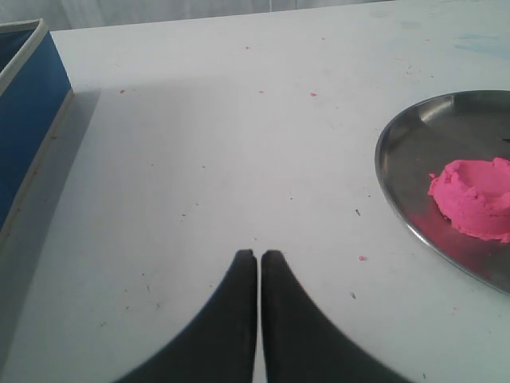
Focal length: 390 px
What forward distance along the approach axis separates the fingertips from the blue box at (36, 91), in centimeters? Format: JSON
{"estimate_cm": 31}
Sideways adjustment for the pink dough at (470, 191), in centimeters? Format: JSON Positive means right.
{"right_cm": 15}
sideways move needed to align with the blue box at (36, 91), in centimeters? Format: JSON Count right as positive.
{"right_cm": -23}
